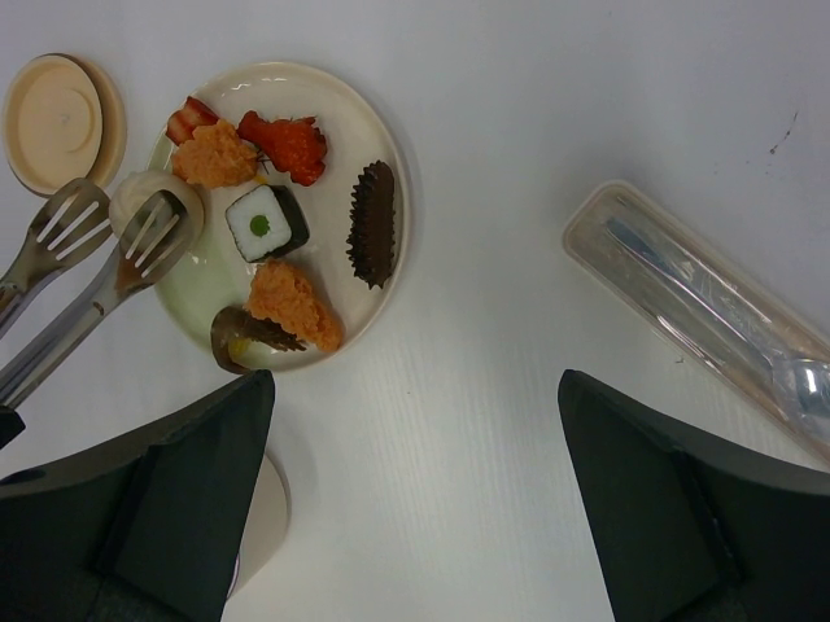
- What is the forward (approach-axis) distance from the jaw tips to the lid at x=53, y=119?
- 29.2 cm
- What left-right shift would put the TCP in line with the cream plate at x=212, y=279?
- left: 14.8 cm
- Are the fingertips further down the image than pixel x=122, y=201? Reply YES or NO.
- YES
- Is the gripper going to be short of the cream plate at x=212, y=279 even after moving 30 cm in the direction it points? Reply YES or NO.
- NO
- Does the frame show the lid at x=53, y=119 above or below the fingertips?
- above
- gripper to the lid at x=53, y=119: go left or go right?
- left
